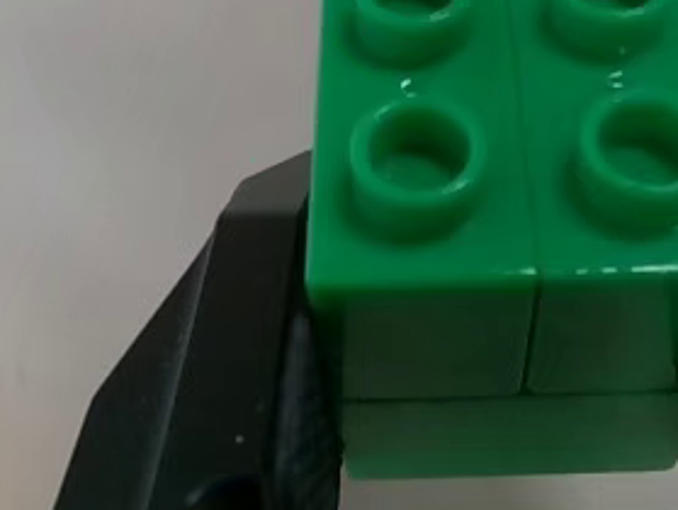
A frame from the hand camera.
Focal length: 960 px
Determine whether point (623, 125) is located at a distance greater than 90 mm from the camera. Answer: No
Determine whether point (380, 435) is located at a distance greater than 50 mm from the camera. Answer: Yes
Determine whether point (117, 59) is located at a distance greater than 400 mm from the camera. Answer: No
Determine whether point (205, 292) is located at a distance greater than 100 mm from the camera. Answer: No
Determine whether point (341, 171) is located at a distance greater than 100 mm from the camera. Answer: No
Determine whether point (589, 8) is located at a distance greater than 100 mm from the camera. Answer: No
